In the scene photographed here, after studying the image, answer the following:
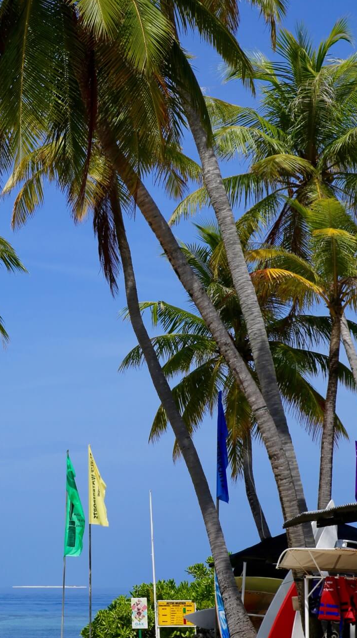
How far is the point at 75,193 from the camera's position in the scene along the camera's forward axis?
14906 millimetres

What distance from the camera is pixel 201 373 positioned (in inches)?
977

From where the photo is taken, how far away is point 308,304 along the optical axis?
1940 centimetres

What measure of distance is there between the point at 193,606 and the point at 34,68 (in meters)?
12.4

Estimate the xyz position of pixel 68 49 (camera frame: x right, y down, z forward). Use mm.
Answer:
(-1490, -3663, 12870)

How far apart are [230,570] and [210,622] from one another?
1527 millimetres

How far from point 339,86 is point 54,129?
902cm

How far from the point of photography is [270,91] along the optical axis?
2185cm

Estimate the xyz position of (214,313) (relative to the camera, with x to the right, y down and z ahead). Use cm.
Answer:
(56, -8, 1456)

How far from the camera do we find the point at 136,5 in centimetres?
1176

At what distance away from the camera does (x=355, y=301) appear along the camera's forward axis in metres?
18.3

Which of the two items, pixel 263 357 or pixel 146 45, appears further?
pixel 263 357

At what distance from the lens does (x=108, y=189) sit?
55.4ft

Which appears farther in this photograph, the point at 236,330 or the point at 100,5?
the point at 236,330

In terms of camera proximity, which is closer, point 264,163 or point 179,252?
point 179,252

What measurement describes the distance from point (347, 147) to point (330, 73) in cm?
171

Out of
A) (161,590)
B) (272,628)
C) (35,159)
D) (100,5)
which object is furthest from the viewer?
(161,590)

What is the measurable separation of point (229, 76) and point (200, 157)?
22.0 ft

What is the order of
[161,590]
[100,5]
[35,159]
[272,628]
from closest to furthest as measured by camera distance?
[100,5]
[272,628]
[35,159]
[161,590]

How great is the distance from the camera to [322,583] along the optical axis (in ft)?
37.2

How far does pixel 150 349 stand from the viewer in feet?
52.4

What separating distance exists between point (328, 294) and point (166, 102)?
19.8 feet

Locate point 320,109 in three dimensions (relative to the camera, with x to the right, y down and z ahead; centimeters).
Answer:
(306, -450, 2058)
